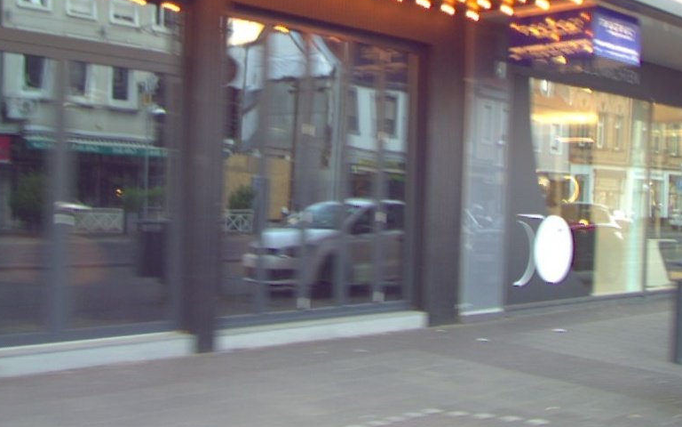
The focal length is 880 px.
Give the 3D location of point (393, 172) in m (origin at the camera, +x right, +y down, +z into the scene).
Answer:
(0.57, -0.45, 10.04)

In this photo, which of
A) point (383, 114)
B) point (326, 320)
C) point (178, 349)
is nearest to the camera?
point (178, 349)

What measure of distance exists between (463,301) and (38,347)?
213 inches

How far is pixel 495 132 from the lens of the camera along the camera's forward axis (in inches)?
422

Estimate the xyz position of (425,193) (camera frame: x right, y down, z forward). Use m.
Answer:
(0.91, -0.22, 9.96)

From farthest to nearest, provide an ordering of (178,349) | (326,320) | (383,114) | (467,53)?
(467,53) > (383,114) > (326,320) > (178,349)

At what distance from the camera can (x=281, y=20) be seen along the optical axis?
842 centimetres

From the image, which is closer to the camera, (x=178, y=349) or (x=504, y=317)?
(x=178, y=349)

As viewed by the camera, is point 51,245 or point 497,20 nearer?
point 51,245

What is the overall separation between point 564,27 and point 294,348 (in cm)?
450

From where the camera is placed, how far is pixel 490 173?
10662 millimetres

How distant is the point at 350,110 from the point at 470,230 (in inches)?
87.4

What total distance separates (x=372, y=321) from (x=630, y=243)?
275 inches

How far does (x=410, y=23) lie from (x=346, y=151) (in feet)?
6.65

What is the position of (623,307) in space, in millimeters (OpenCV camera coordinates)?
(3716, 1204, 12286)

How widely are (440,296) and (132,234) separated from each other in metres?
3.83

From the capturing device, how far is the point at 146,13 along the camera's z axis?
7640 mm

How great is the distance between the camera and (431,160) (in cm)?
992

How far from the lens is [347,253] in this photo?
10.6 metres

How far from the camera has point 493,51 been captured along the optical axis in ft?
34.8

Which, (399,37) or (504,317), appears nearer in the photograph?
(399,37)

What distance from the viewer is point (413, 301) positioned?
10.0 meters

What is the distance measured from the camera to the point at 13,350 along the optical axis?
20.7 ft
